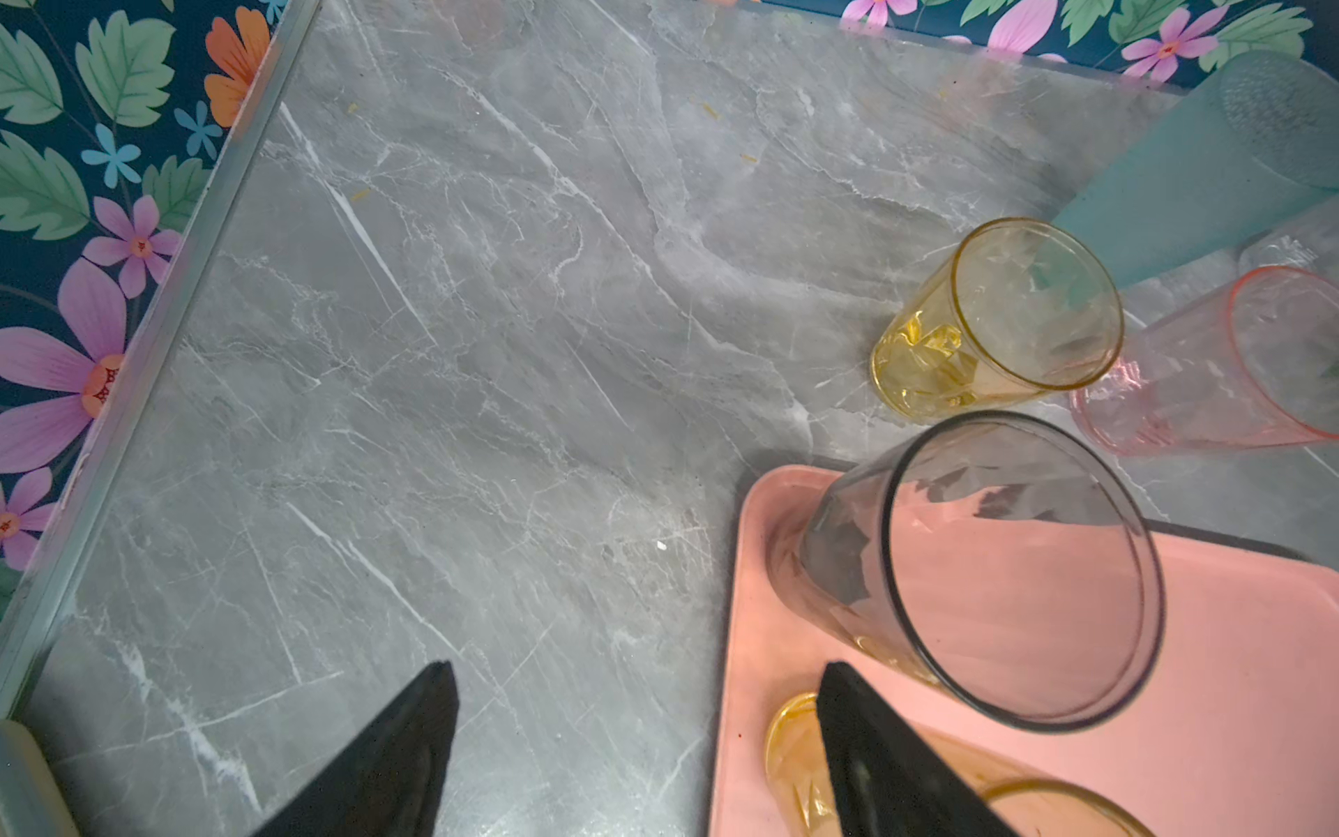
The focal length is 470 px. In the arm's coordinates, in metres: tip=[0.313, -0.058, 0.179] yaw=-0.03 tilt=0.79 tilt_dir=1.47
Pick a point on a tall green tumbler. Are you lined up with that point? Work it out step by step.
Tall green tumbler: pixel (1192, 207)
Where the gripper would land if lowered vertically: (616, 630)
Error right in the picture ≈ 0.296 m
Error up in the picture ≈ 0.195 m
Picture right, in the arm's axes = (cos(yaw), sin(yaw)) = (cos(-0.03), sin(-0.03)) = (1.000, -0.030)
Picture up, in the arm's axes = (-sin(yaw), cos(yaw)) = (0.030, 1.000)
Move = error right × picture right + error up × picture up = 0.296 × (1.000, -0.030) + 0.195 × (0.030, 1.000) = (0.302, 0.186) m
Goal = tip + move = (0.313, -0.058) + (0.302, 0.186) = (0.615, 0.128) m
Distance to move = √(0.302² + 0.186²) = 0.355 m
Lined up (within 0.02 m)? 0.355 ≥ 0.02, so no
